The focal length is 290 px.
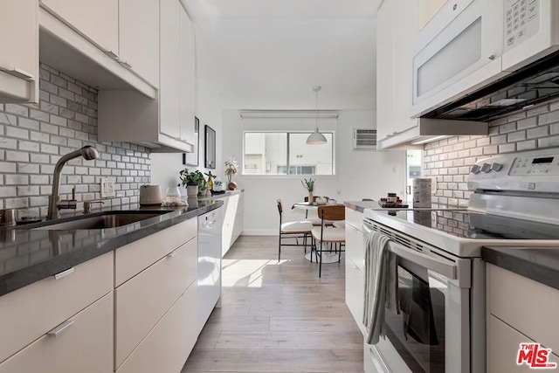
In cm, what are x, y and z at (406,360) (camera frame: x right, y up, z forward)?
(49, -67, 114)

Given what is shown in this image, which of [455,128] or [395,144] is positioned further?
[395,144]

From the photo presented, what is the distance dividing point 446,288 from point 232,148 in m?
5.39

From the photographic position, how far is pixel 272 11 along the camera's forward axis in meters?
2.51

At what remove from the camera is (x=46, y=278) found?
2.01 feet

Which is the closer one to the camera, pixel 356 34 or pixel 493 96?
pixel 493 96

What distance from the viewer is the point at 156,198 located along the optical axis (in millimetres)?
2016

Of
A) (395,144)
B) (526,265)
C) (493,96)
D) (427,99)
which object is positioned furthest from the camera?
(395,144)

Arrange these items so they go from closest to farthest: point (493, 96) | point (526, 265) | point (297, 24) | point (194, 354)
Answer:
point (526, 265) < point (493, 96) < point (194, 354) < point (297, 24)

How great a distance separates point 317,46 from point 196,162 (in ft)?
6.78

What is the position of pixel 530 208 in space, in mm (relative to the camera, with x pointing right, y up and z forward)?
(1004, -87, 1176)

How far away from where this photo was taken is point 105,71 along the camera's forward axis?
1.45m

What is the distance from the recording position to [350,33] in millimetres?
2945

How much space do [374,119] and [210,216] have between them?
184 inches

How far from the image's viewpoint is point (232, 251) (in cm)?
458

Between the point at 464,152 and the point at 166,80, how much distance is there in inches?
79.3

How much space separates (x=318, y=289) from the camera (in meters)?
2.91

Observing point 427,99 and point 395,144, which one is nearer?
point 427,99

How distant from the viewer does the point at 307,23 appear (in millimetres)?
2768

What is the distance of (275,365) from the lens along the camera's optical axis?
171cm

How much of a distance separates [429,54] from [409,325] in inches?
50.5

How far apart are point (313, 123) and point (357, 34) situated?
304cm

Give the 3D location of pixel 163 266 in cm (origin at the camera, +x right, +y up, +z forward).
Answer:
(-51, -35, 129)
